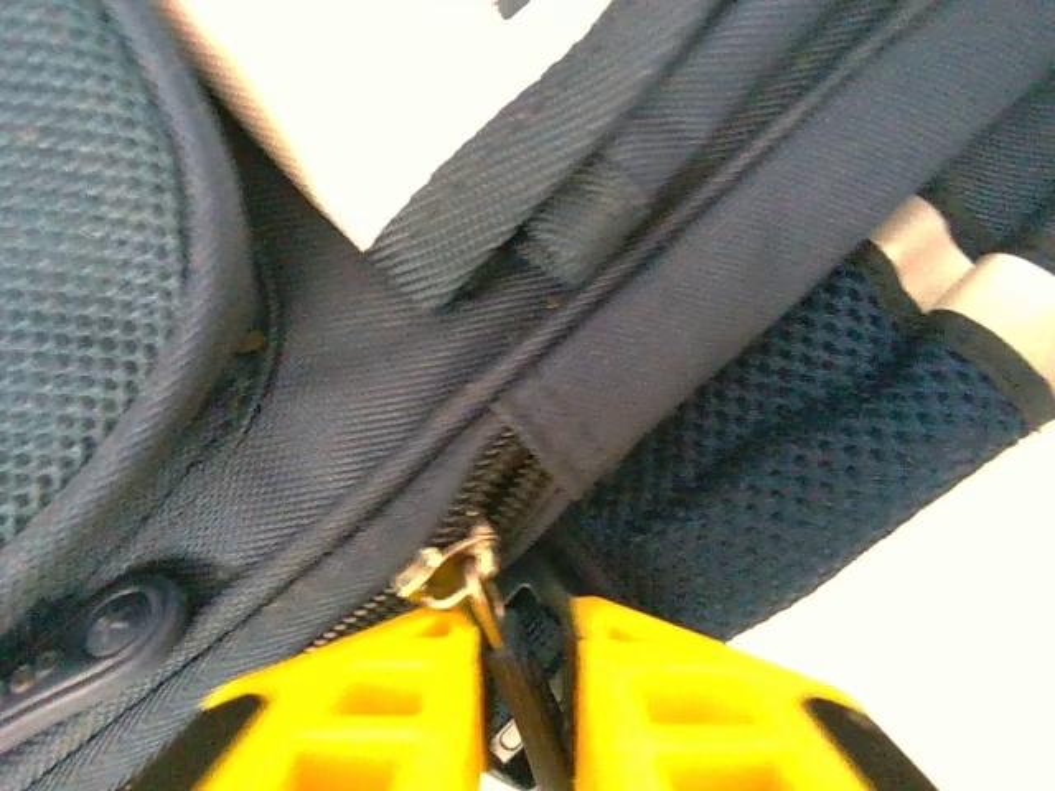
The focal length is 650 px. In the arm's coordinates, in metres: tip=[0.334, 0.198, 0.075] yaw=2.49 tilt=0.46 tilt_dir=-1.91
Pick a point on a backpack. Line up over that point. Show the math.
Backpack: at (330, 396)
Going straight down, the gripper lands at: (533, 627)
Offset right in the picture: about -0.025 m
Offset up in the picture: about 0.034 m
Picture right, in the arm's axes = (cos(yaw), sin(yaw)) = (cos(2.49), sin(2.49)) = (-0.795, 0.606)
Picture up, in the arm's axes = (-sin(yaw), cos(yaw)) = (-0.606, -0.795)
Move = offset right * picture right + offset up * picture up = -0.025 * (-0.795, 0.606) + 0.034 * (-0.606, -0.795) = (-0.001, -0.042) m
New position = tip + move = (0.334, 0.198) + (-0.001, -0.042) = (0.333, 0.156) m
Length of the move = sqrt((-0.001)^2 + (-0.042)^2) = 0.042 m
Lined up before the move (within 0.02 m)? 0.042 >= 0.02, so no
